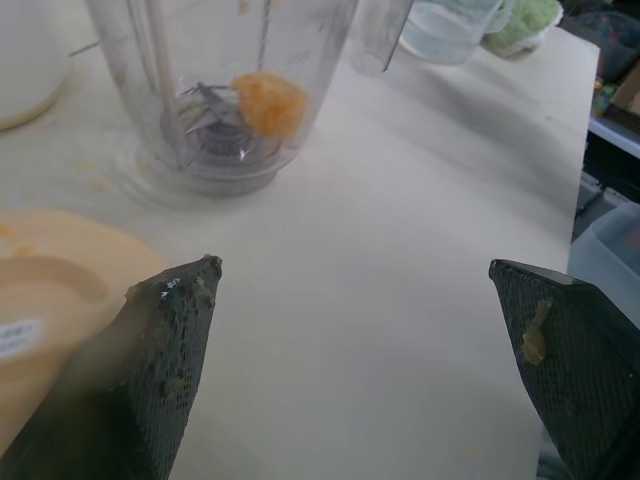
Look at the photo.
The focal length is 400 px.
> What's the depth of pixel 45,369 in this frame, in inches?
Around 5.4 inches
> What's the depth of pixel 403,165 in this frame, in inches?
Around 11.1 inches
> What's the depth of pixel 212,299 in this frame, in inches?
Around 3.8 inches
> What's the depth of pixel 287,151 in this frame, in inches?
Around 9.2 inches
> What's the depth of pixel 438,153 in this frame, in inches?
Around 11.9 inches
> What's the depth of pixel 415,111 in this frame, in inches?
Around 13.1 inches
